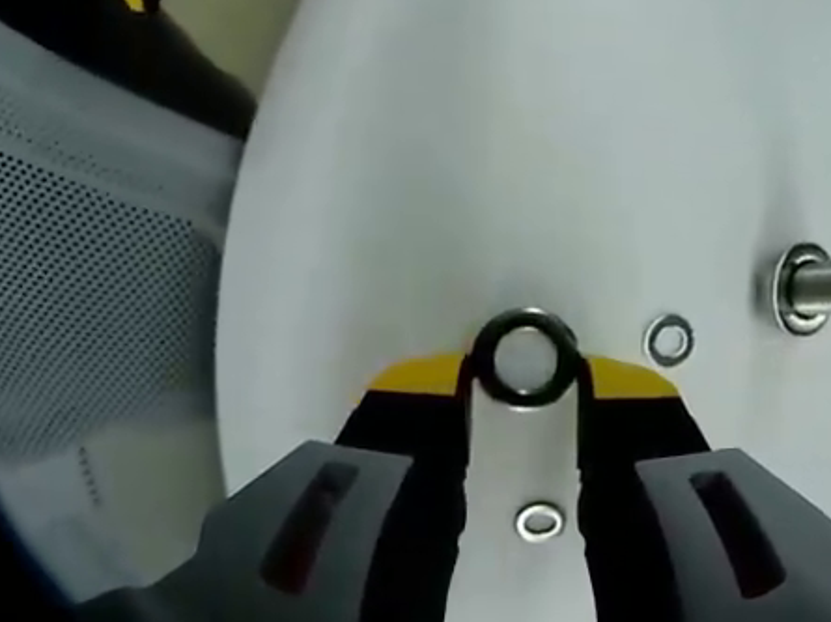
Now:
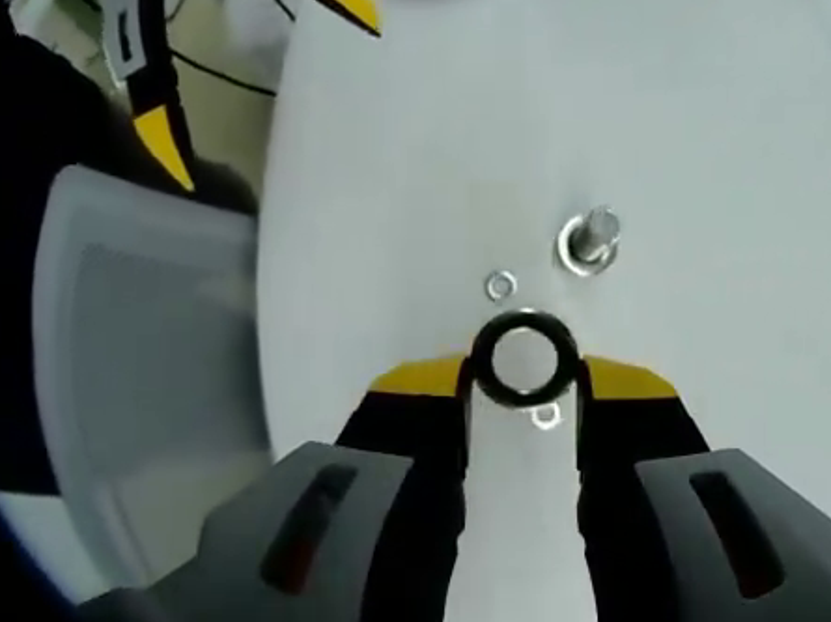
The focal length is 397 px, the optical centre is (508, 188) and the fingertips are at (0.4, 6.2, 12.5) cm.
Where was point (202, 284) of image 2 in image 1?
[144, 228]
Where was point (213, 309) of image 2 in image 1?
[162, 267]
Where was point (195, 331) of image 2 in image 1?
[128, 297]
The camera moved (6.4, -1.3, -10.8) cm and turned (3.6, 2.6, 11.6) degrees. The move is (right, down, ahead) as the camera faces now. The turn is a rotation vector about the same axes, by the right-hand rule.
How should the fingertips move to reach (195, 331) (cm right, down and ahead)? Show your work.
In image 1: (128, 297)
Lens distortion: too large to triangulate
Depth by eye ≈ 21.0 cm
Right of the camera ≈ -23.0 cm
Down from the camera ≈ 10.5 cm
From the fingertips = (right, down, depth) − fingertips = (-23.0, 10.5, 21.0) − (0.4, 6.2, 12.5) = (-23.4, 4.3, 8.5) cm
Is that point where the fingertips would close? no
